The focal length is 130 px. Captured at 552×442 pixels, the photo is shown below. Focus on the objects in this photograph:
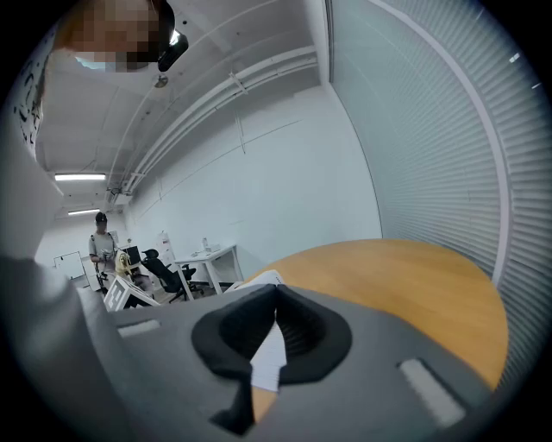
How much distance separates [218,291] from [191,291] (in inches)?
43.42

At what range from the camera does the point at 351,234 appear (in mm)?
1441

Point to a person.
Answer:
[100, 244]

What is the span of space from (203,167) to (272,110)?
145.3 cm

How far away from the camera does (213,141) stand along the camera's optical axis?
1.897m

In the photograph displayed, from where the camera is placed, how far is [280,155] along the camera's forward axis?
1.610 metres

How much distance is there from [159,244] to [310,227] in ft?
11.026

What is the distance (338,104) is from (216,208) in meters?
2.219

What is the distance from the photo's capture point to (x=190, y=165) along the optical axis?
2.093 m

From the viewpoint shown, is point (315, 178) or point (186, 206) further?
point (186, 206)

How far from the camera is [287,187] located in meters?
1.629

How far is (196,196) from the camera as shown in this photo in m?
2.105

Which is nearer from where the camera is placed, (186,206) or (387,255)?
(387,255)

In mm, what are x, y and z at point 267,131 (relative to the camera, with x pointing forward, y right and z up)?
(1627, -141, 1243)

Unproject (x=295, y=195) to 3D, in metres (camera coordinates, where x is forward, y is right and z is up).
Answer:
(1.611, 0.221, 0.307)

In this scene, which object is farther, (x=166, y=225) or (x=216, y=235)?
(x=166, y=225)

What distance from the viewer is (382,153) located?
0.757 metres

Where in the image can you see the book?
(260, 280)

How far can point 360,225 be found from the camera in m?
1.388
